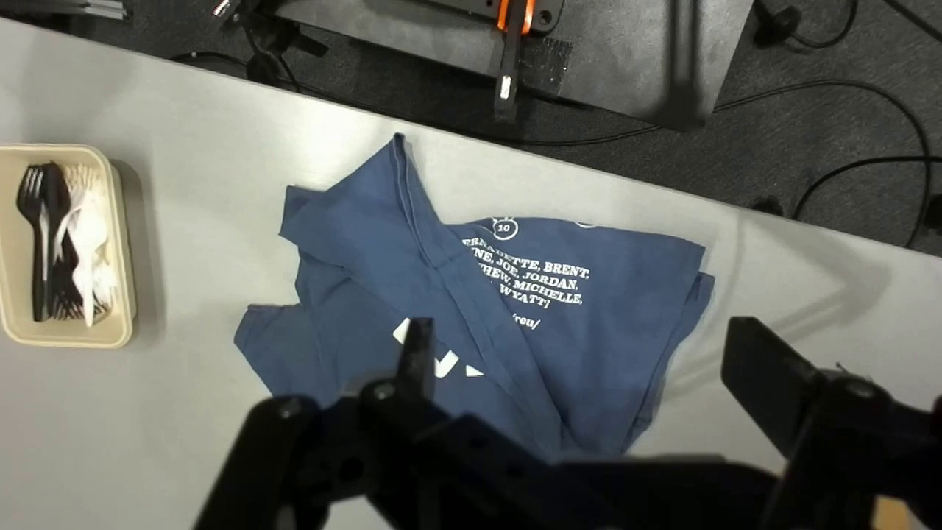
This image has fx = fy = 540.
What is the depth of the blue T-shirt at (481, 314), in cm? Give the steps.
True span ≈ 42.8 cm
Opposite edges: (297, 250), (664, 378)
Span in the image = √((664 − 297)² + (378 − 250)²) = 389 px
Distance = focal length × true span / span in the image = 540 × 42.8 / 389 = 59.4 cm
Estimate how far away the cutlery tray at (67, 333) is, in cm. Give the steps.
True span ≈ 22.6 cm
Opposite edges: (68, 144), (68, 347)
Span in the image = 347 − 144 = 203 px
Distance = focal length × true span / span in the image = 540 × 22.6 / 203 = 60.1 cm
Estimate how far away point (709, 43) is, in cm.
48.3
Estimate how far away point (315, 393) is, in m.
0.614
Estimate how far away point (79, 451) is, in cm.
69.7
